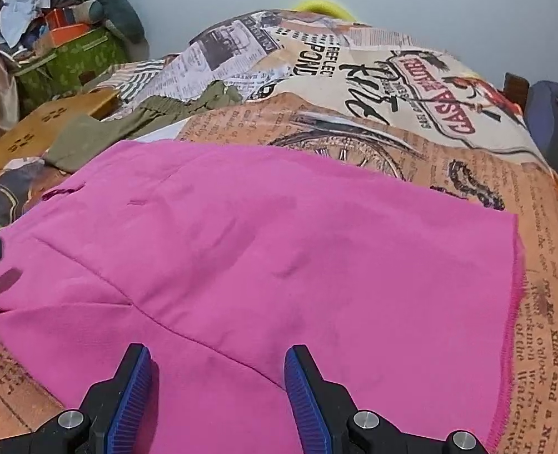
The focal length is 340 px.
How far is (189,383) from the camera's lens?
0.106 m

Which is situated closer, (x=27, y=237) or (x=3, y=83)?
(x=27, y=237)

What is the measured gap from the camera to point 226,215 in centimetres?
16.6

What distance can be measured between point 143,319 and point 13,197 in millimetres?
405

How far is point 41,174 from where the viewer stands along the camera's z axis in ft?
1.360

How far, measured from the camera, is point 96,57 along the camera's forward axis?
4.489ft

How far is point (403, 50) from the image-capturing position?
56.6 cm

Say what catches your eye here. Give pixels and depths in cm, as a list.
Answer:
- green garment [137, 125]: 49.3 cm
- pink pants [254, 281]: 14.1 cm

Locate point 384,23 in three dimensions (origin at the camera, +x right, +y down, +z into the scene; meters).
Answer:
(0.487, -0.875, 1.241)

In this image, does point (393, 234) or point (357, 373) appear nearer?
point (357, 373)

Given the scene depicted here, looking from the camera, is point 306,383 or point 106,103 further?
point 106,103

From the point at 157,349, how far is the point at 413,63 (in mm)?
597

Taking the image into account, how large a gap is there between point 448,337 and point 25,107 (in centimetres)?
201.3

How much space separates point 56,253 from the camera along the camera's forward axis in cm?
14.9

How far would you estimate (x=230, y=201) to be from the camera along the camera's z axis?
17.4 cm

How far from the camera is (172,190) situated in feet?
0.592

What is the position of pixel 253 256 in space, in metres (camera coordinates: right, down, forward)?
(-0.011, 0.013, 0.152)

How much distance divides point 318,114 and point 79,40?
154.4cm
